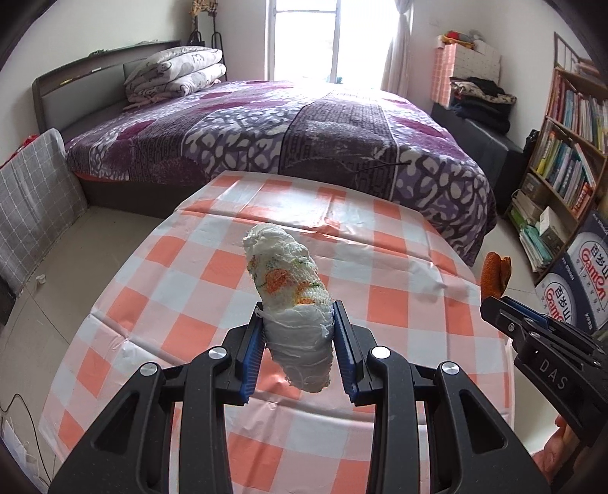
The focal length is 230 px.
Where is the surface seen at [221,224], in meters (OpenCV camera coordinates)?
(-0.127, -0.045, 0.366)

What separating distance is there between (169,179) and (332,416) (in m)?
0.700

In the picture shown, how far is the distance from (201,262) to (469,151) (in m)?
1.641

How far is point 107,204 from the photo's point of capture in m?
0.820

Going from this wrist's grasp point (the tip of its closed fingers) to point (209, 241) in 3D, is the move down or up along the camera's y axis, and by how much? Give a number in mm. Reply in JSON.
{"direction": "up", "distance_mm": 51}

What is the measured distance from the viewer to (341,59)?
177.2 cm

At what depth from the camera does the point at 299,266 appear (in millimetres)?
106

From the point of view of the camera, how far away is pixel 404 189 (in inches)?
18.54

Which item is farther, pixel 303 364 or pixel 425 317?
pixel 425 317

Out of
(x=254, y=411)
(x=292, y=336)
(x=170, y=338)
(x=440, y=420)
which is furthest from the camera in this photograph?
(x=170, y=338)

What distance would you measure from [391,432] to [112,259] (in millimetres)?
916

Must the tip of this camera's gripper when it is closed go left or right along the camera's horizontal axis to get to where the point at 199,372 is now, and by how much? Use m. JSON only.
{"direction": "left", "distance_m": 0.032}

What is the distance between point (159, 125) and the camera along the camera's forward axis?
23.28 inches

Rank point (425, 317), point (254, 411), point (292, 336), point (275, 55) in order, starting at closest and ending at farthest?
point (292, 336), point (254, 411), point (425, 317), point (275, 55)

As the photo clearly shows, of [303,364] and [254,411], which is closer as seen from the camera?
[303,364]

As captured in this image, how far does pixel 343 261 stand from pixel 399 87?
2.260 metres

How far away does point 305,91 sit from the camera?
0.976m

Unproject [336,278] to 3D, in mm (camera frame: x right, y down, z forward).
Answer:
(50, 36, 312)

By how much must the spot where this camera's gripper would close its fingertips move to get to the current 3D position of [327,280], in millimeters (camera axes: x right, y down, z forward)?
(38, 3, 181)

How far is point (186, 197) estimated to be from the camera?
64.9cm

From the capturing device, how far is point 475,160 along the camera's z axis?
106.8 cm

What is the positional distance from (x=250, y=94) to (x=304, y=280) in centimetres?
116.7

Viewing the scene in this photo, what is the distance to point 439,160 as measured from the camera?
442 mm

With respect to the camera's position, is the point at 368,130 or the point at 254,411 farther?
the point at 368,130

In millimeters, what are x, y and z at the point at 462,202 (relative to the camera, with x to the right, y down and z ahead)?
(375, -114, 437)

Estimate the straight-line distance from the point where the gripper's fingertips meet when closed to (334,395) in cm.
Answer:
14.1

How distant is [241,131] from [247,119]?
0.077 metres
